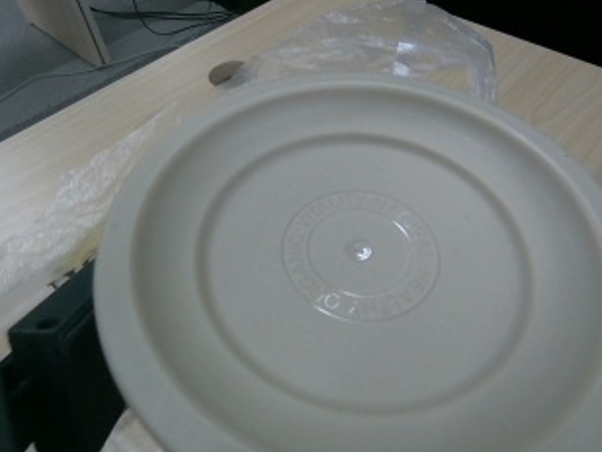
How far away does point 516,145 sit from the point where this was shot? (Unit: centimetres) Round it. 8 cm, roughly.
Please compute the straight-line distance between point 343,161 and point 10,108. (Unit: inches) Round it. Roughly 62 in.
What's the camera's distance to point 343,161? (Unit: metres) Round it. Roughly 0.09 m.
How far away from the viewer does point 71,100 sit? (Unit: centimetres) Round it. Close to 134 cm.
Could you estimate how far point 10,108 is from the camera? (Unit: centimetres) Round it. Somewhere near 132 cm.
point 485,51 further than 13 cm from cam Yes.
